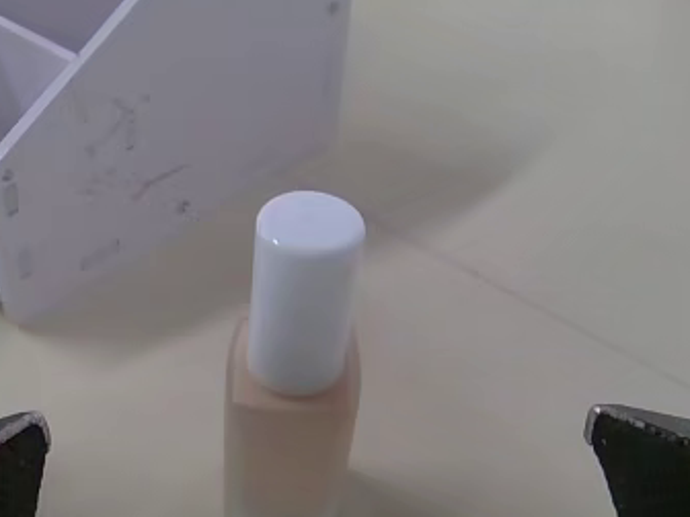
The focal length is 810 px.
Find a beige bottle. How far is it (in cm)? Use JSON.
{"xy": [292, 378], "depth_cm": 19.4}
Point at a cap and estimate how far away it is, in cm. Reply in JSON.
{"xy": [311, 230], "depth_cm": 17.3}
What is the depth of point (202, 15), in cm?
28.2
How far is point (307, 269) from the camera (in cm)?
17.2
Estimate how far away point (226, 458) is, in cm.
21.7
